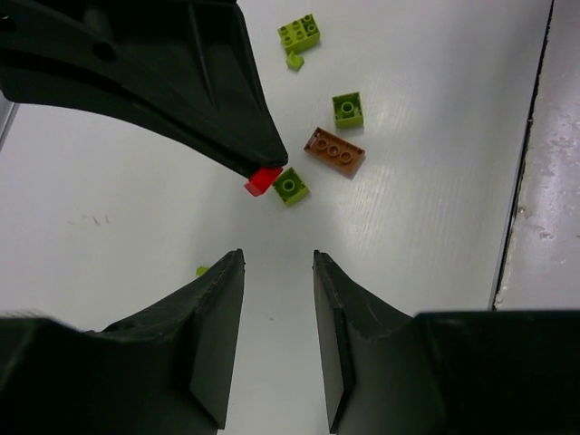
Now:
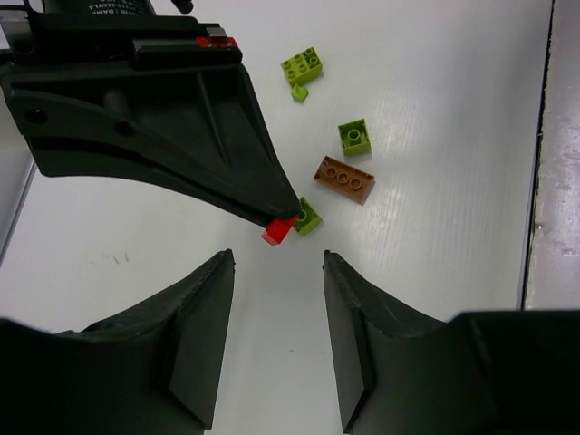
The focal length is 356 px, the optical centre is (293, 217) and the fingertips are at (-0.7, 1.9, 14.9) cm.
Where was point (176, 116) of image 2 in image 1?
[163, 50]
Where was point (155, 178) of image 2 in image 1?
[135, 115]
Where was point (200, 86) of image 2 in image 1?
[191, 19]
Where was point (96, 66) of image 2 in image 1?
out of view
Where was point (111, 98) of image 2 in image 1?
[92, 16]
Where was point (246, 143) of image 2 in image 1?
[235, 87]
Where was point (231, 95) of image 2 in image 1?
[223, 39]
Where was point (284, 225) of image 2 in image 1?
[269, 176]
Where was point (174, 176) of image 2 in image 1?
[156, 114]
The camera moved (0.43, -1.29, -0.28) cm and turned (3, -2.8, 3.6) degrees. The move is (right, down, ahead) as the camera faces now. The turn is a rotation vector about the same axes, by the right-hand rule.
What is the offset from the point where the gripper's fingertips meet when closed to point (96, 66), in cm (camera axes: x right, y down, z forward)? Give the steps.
In image 1: out of view, so can't triangulate
Estimated depth ≈ 14.7 cm
Right of the camera = (x - centre x) * depth / focal length = (96 - 293) * 14.7 / 356 = -8.1 cm
Down from the camera = (y - centre y) * depth / focal length = (66 - 217) * 14.7 / 356 = -6.2 cm
From the fingertips = (right, down, depth) - fingertips = (-8.1, -6.2, 14.7) - (-0.7, 1.9, 14.9) = (-7.4, -8.1, -0.2) cm
Would the fingertips close on that exact spot? no
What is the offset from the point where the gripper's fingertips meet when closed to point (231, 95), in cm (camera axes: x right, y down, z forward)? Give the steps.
In image 1: (223, 39)
Lens distortion: small
Without the rotation = (223, 39) rotated by (-3, 2.8, -3.6) degrees = (232, 67)
Shift in y = 67 - 95 = -28 px
Pixels from centre = 67 - 217 = -150 px
Depth = (focal length * move down - pixels from centre * move ahead) / shift = (356 * (-1.29) - (-150) * (-0.28)) / (-28) = (-459.24 - 42) / (-28) = -501.24 / (-28) = 17.9 cm
Right of the camera = (x - centre x) * depth / focal length = (231 - 293) * 17.9 / 356 = -3.1 cm
Down from the camera = (y - centre y) * depth / focal length = (95 - 217) * 17.9 / 356 = -6.1 cm
From the fingertips = (right, down, depth) - fingertips = (-3.1, -6.1, 17.9) - (-0.7, 1.9, 14.9) = (-2.4, -8.0, 3.0) cm
Would the fingertips close on that exact spot? no
